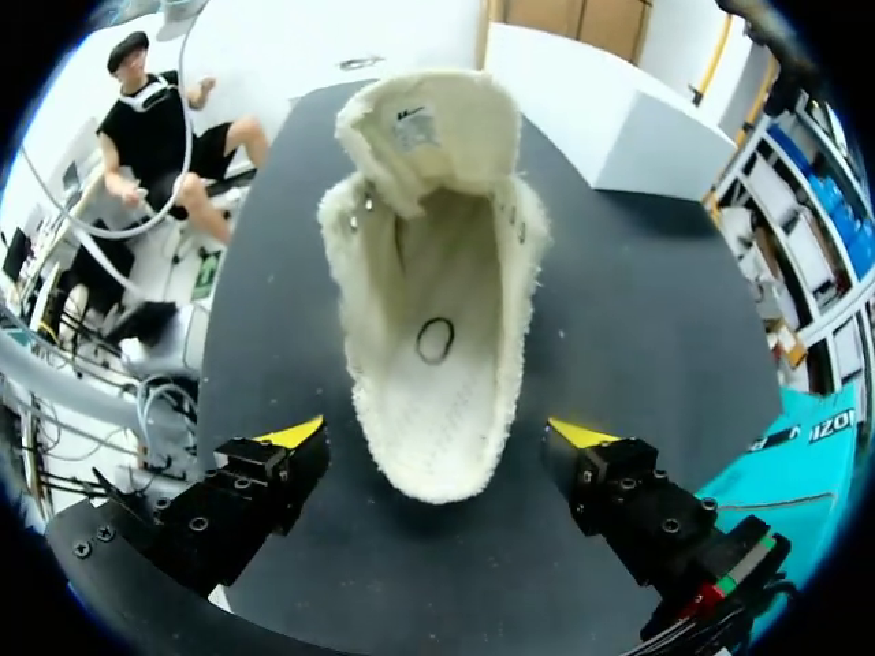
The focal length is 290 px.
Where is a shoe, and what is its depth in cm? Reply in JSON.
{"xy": [431, 313], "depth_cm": 18.5}
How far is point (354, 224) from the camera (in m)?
0.12
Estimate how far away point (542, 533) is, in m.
0.14
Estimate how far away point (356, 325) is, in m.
0.12
